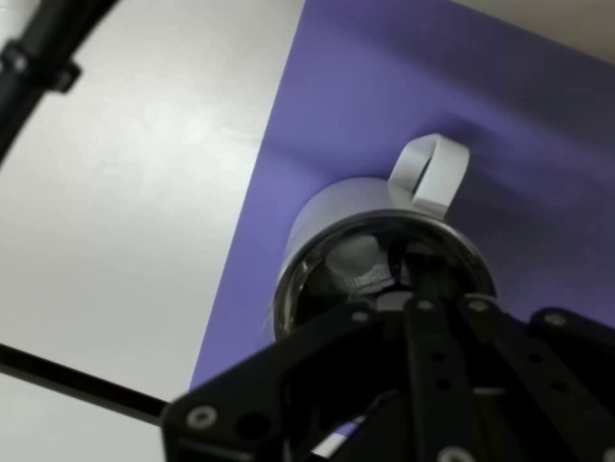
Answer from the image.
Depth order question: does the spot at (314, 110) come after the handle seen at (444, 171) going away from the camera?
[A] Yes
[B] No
[A]
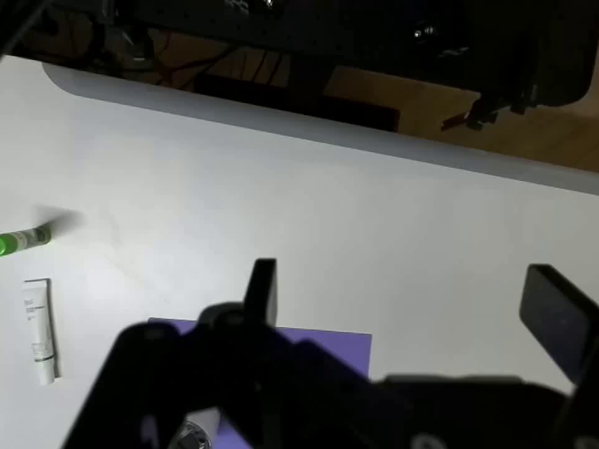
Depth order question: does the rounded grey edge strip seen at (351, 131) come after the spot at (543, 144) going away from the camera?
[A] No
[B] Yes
[A]
